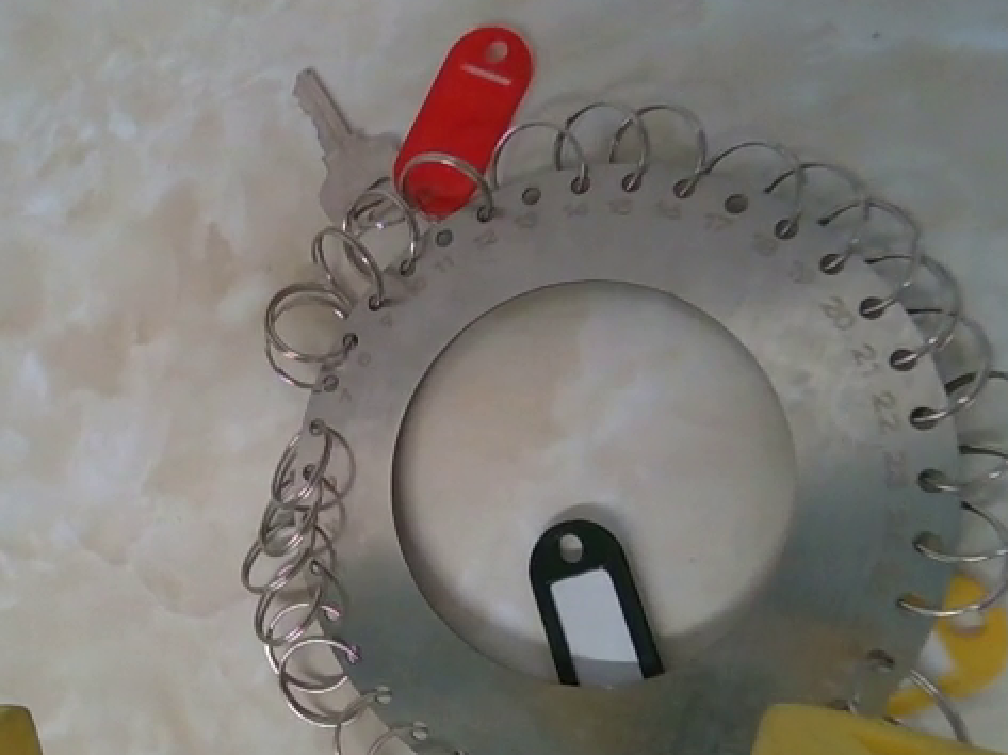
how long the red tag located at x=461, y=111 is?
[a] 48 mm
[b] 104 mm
[a] 48 mm
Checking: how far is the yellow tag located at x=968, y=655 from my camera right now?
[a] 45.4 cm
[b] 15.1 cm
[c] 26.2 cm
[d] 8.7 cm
[b] 15.1 cm
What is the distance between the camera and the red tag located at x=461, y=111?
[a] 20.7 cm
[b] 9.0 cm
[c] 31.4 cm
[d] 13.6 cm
[a] 20.7 cm
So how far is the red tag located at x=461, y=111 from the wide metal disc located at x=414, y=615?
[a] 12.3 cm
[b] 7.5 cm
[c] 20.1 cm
[a] 12.3 cm
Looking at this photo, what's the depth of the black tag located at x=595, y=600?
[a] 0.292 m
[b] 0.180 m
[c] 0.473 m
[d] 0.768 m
[b] 0.180 m
